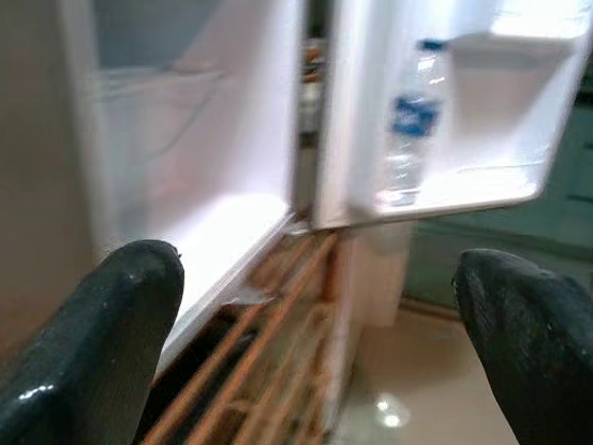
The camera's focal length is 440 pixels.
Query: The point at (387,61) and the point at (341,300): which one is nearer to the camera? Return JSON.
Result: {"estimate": "point at (387,61)"}
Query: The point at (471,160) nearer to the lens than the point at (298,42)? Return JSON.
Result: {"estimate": false}
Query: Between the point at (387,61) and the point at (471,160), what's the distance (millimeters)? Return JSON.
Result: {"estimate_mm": 228}
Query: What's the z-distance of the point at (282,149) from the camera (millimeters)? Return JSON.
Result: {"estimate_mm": 602}
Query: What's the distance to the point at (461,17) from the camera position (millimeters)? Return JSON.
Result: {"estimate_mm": 538}
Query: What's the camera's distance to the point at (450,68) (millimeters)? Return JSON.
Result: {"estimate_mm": 570}
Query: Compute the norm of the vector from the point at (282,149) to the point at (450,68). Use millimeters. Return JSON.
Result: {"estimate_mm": 244}
